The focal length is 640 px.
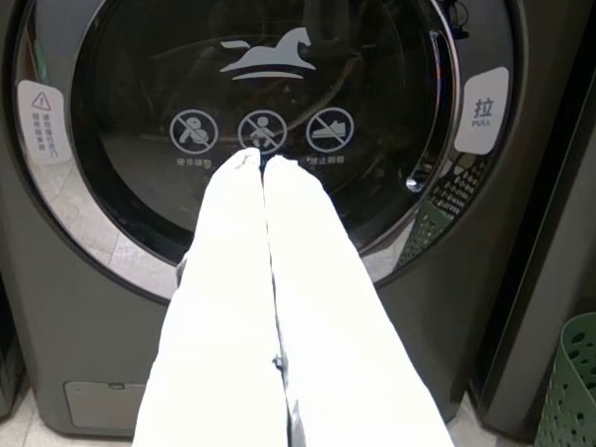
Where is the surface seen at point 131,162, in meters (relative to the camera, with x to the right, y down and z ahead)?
(-0.191, -0.070, 0.723)

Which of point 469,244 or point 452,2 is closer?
point 452,2

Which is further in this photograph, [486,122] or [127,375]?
[127,375]

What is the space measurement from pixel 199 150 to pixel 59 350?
1.240 feet

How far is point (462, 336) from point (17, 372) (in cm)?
69.6

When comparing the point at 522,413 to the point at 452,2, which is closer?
the point at 452,2

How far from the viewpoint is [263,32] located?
25.74 inches

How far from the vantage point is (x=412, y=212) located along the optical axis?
798 millimetres

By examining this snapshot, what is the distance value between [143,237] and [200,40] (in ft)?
0.82

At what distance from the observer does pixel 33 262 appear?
788 millimetres

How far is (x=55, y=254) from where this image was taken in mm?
777

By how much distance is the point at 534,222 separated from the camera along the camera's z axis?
88.7 cm

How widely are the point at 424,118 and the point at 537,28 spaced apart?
0.14 meters

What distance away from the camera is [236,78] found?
2.225 feet

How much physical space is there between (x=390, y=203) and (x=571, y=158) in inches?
8.55

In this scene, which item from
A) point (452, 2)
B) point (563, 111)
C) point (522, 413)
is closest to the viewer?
point (452, 2)

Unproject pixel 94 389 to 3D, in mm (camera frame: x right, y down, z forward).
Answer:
(-300, 245, 920)

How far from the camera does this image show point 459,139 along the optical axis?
0.75 meters

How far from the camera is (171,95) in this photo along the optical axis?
0.68 m

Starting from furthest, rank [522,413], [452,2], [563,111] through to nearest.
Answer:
[522,413] > [563,111] > [452,2]

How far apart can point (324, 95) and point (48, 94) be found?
11.59 inches

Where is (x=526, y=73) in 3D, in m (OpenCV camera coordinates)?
(0.235, -0.157, 0.717)

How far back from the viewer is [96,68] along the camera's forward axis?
652mm
